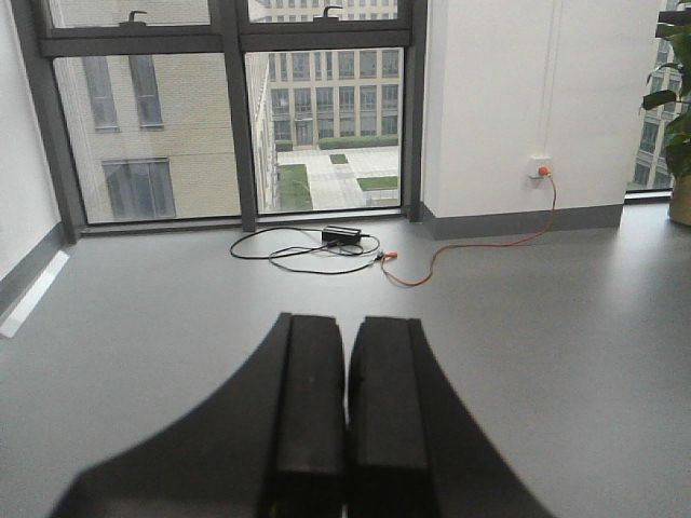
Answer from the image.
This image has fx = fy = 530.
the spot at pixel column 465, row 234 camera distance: 2.448 m
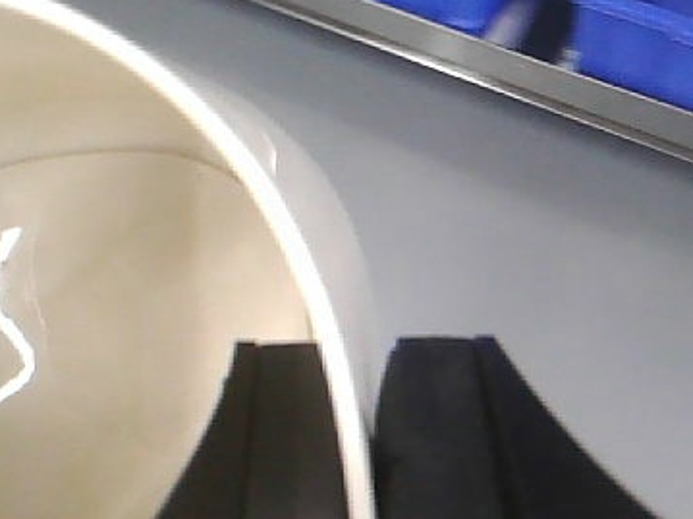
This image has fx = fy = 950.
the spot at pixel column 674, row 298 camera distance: 1.213 m
